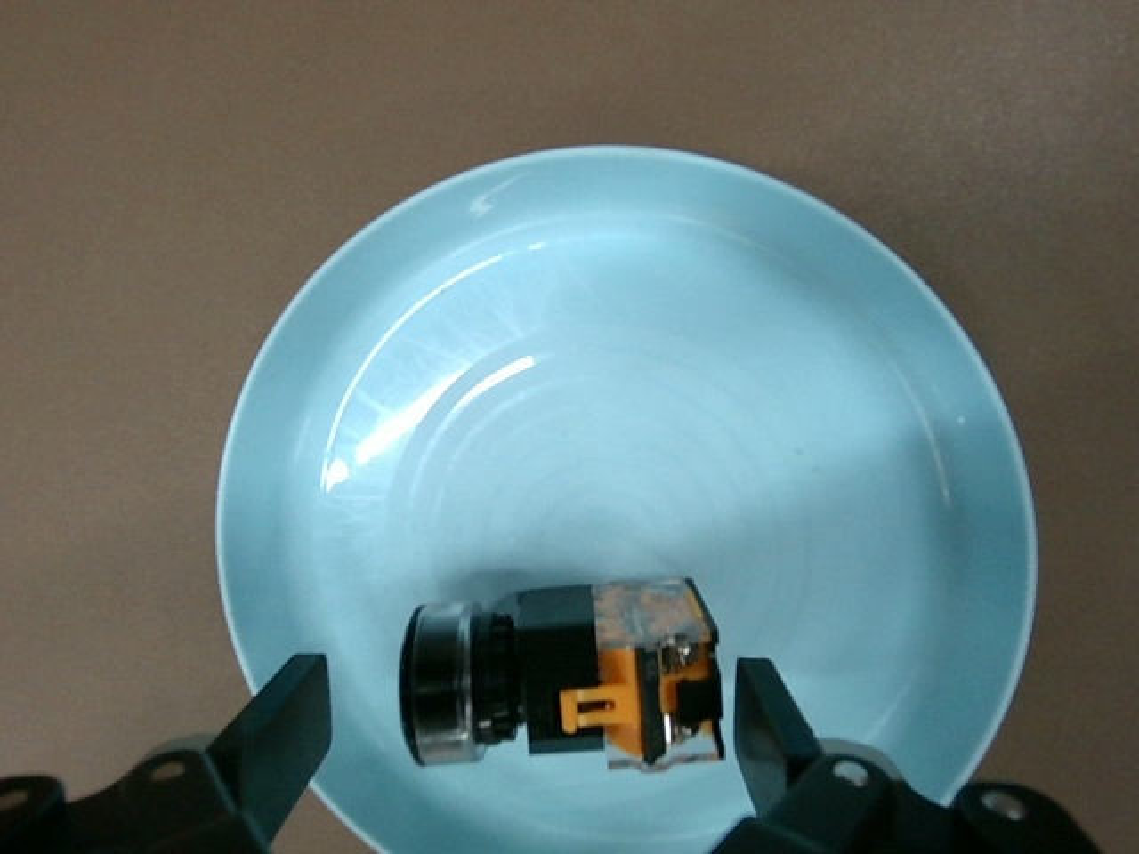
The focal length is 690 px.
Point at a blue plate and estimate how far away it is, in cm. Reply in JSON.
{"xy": [588, 363], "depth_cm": 16.7}
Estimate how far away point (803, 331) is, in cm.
15.6
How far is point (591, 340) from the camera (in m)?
0.17
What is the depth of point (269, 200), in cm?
17.7
